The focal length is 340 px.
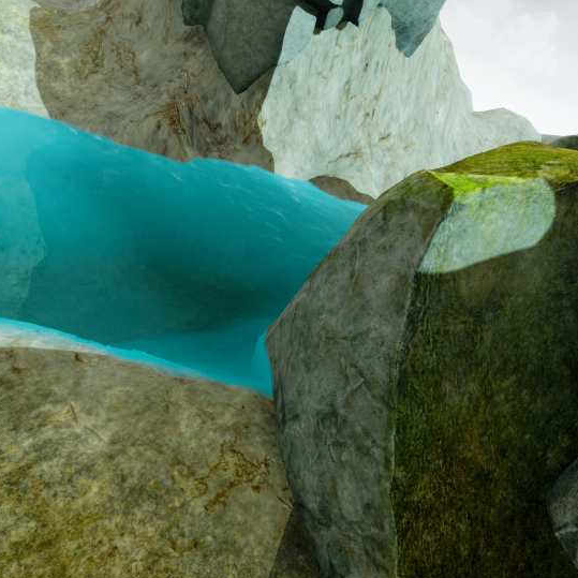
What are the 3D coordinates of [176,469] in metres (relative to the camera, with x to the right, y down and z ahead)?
(-1.72, 2.71, 5.22)

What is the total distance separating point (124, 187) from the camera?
49.2 feet

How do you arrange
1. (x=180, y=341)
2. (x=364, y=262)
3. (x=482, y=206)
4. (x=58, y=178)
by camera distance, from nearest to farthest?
(x=482, y=206) < (x=364, y=262) < (x=180, y=341) < (x=58, y=178)

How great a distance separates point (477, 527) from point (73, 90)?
65.8 feet

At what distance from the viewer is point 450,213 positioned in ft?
13.9

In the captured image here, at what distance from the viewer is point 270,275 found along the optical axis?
16943 mm

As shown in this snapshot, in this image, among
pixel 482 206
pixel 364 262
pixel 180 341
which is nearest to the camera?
pixel 482 206

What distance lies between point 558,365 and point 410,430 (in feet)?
6.50

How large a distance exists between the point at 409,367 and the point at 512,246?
195 centimetres

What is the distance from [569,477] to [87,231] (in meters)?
16.6

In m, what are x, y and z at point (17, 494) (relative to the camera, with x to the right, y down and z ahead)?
(-3.45, 2.61, 4.27)

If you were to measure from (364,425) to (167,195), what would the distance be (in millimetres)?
14156

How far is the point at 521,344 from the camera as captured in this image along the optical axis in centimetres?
450

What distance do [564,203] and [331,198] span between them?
15.0 metres

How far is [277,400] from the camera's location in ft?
22.2

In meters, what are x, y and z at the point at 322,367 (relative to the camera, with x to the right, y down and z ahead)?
(0.49, 1.19, 5.39)

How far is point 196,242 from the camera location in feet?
52.7

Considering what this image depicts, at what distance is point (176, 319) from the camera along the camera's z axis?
1458cm

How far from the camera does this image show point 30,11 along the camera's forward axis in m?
15.0

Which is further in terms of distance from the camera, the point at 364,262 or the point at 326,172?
the point at 326,172

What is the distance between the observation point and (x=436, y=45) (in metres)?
22.0

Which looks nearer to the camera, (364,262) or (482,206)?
(482,206)

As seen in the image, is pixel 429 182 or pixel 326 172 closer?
pixel 429 182
